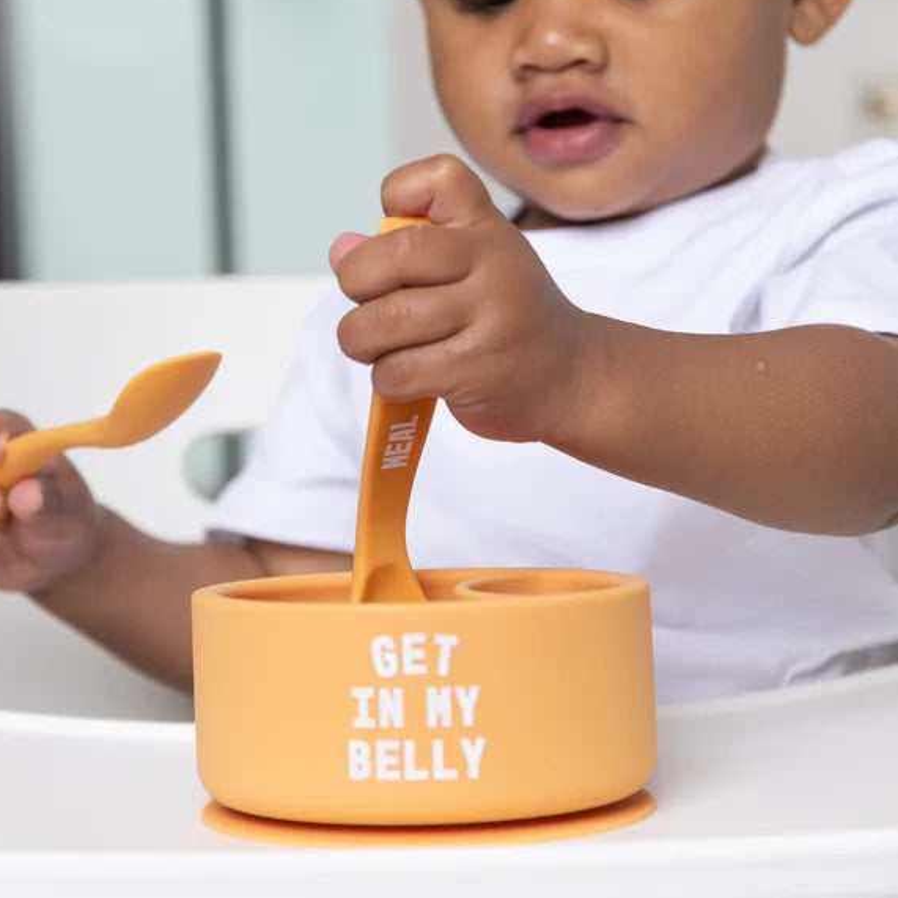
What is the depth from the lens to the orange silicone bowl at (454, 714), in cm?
77.6
